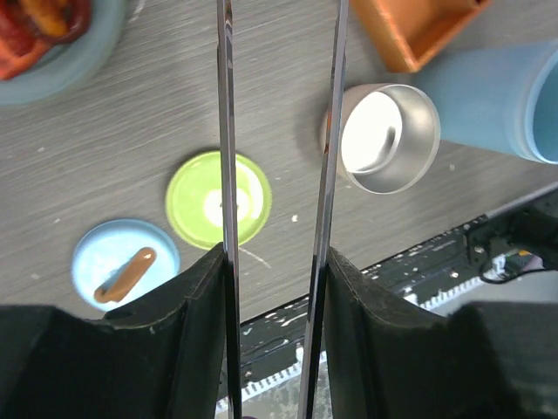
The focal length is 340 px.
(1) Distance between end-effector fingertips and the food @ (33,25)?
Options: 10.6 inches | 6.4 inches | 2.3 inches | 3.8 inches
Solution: 10.6 inches
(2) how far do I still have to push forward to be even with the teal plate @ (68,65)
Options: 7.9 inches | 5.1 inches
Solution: 7.9 inches
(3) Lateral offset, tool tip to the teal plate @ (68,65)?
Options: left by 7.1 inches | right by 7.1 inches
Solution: left by 7.1 inches
